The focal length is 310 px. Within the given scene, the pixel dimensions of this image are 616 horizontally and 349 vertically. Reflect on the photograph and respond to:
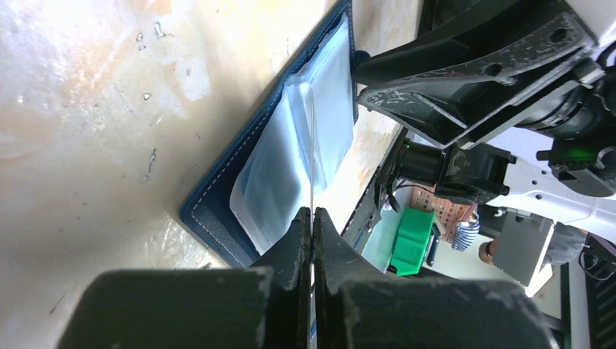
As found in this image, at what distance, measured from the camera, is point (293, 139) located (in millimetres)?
170

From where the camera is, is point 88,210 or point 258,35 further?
point 258,35

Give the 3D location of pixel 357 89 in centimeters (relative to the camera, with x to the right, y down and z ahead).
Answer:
(3.3, -6.5, 24.0)

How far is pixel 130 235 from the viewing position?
0.101 metres

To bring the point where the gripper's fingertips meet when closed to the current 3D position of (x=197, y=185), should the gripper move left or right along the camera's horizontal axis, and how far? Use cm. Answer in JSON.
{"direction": "left", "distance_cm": 4.5}

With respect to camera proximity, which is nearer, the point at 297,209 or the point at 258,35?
the point at 258,35

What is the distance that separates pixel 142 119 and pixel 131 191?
23 mm

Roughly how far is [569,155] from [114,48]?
1.084ft

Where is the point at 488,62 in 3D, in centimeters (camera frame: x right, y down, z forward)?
(10.2, -6.5, 18.0)

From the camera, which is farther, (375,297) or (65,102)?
(65,102)

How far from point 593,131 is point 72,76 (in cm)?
33.3

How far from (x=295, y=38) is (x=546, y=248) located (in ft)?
3.874

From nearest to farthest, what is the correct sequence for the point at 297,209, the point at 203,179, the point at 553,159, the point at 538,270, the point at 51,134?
the point at 51,134, the point at 203,179, the point at 297,209, the point at 553,159, the point at 538,270

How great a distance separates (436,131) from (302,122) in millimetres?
116

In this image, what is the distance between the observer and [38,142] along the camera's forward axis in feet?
0.234

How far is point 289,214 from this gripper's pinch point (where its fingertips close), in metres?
0.035

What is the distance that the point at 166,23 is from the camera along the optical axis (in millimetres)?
91

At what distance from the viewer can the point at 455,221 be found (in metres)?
0.905

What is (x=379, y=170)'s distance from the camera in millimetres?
431

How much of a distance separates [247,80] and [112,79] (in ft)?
0.186

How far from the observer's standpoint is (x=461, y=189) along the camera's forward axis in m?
0.436

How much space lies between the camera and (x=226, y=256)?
0.147 m

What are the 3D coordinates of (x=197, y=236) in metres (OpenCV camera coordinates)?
(-0.049, 0.026, 0.131)

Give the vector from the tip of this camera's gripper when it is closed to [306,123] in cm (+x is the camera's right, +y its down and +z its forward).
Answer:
(-0.3, -4.6, 1.8)

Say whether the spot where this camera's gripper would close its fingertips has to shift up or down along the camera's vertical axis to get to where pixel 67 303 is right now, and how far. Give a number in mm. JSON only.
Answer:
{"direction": "down", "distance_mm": 18}

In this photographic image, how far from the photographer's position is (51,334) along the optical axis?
0.087m

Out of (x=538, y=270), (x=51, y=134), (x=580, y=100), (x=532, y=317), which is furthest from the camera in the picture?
(x=538, y=270)
